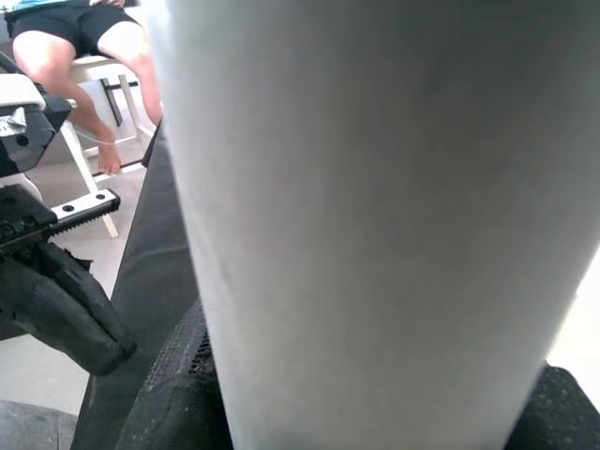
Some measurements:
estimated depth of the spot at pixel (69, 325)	17.0 centimetres
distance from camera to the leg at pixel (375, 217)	4.7 centimetres
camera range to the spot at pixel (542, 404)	6.3 centimetres
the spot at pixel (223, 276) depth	5.9 centimetres
